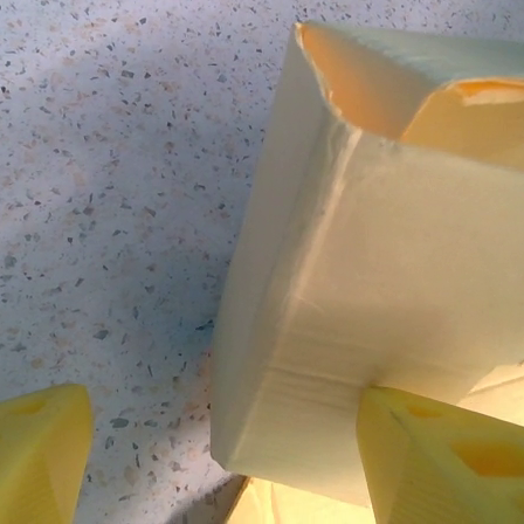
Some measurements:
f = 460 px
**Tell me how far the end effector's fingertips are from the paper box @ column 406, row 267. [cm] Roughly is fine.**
5 cm.

